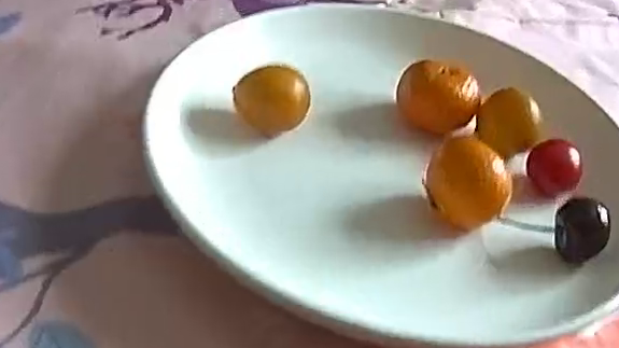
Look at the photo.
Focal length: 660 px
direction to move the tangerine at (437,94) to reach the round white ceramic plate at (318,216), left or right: left
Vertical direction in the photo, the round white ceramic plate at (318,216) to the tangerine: up.
